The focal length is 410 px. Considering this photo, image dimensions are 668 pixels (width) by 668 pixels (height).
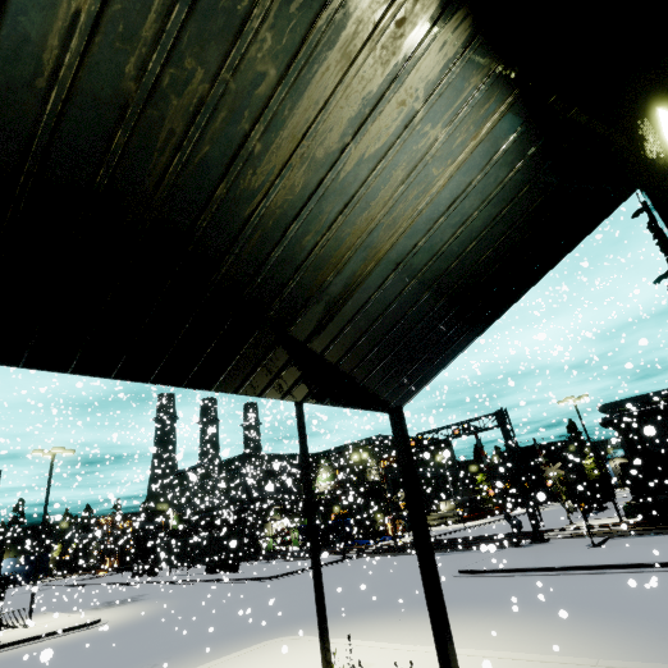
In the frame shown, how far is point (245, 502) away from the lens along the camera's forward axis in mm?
64999

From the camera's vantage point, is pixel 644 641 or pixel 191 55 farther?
pixel 644 641

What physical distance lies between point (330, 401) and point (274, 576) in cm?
2939

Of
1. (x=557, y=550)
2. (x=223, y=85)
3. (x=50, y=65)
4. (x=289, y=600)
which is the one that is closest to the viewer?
(x=50, y=65)

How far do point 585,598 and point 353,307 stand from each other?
14627 mm

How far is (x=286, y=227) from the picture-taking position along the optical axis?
4.65 meters

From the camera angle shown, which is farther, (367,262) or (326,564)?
(326,564)

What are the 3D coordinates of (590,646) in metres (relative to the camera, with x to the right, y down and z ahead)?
(6.03, 7.35, 9.94)

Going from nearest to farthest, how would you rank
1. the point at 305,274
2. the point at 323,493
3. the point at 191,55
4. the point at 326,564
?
the point at 191,55, the point at 305,274, the point at 326,564, the point at 323,493

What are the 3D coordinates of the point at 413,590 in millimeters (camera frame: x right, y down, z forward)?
(3729, 12013, 19602)

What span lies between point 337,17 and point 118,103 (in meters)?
1.94

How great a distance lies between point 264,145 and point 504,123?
9.83 feet

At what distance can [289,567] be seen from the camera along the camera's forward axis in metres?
35.7

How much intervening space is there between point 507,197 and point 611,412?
50.1 m

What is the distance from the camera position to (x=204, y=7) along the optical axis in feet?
9.75

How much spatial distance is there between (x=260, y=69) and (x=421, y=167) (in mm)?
2212

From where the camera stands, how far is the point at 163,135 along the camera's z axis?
11.4ft

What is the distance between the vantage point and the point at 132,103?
3.21 m

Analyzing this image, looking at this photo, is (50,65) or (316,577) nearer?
(50,65)

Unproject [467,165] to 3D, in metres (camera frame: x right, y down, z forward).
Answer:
(1.68, -2.13, 5.14)

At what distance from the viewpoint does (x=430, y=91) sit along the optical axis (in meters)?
4.21

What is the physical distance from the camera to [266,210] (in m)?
4.40

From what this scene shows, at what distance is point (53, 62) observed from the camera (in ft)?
9.31
